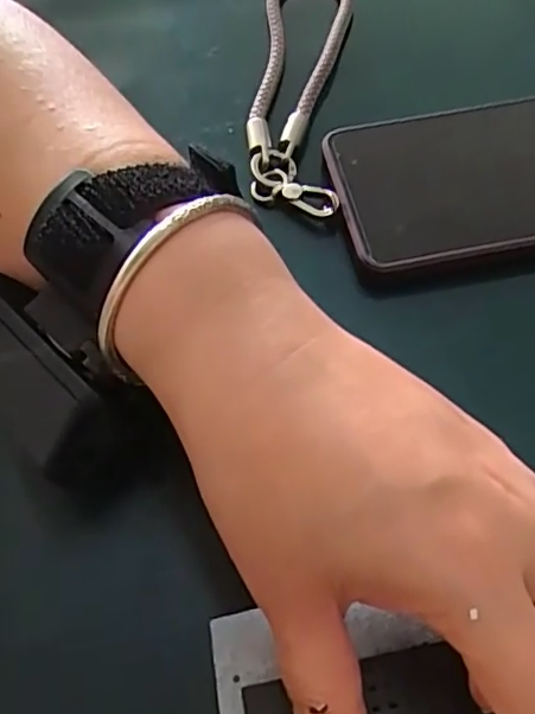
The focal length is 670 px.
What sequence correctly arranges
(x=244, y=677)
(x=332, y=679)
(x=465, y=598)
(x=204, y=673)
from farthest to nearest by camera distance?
1. (x=204, y=673)
2. (x=244, y=677)
3. (x=332, y=679)
4. (x=465, y=598)

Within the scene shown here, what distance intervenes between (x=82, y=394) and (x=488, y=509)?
112 mm

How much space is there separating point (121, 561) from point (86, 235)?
0.198m

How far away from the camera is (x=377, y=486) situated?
0.153 m

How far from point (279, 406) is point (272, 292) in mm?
35

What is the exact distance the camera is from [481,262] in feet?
0.865

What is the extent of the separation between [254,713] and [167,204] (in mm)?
145

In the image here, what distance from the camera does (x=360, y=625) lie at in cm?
20.3

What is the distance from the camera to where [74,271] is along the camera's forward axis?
185 mm

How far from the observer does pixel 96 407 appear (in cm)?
19.6

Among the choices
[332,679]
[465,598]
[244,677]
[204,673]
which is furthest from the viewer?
[204,673]

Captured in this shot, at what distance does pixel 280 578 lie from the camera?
16.7 cm

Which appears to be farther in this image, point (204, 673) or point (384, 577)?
point (204, 673)

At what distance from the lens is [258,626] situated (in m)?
0.203

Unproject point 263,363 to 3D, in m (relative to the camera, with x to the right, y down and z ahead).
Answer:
(-0.001, 0.001, 0.166)

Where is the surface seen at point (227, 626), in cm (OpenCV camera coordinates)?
(-1.2, 8.0, 20.5)

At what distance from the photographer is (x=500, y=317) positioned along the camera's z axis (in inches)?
14.69

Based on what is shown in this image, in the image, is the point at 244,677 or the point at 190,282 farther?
the point at 244,677

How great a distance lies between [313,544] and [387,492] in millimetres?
21

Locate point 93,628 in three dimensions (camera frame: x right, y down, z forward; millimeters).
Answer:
(-84, 131, 336)

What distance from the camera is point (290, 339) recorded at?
0.564 feet

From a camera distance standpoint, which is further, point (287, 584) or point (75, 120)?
point (75, 120)
